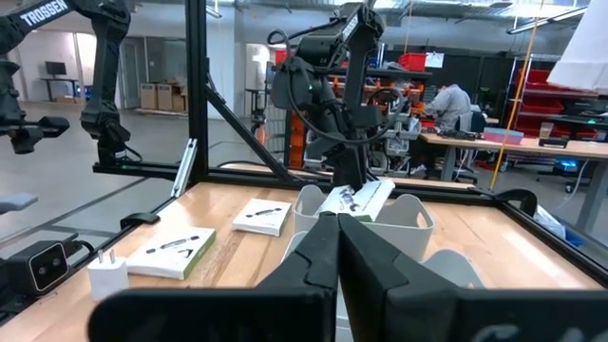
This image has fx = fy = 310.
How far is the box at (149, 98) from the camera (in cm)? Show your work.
Real size ≈ 38.8 cm
Edges: (149, 84), (149, 108)
Size in pixels = 108 − 84 = 24 px
Depth = focal length × real size / size in pixels = 310 × 38.8 / 24 = 501.2 cm
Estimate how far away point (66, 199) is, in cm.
262.2
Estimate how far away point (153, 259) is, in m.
0.400
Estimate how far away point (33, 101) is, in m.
4.499
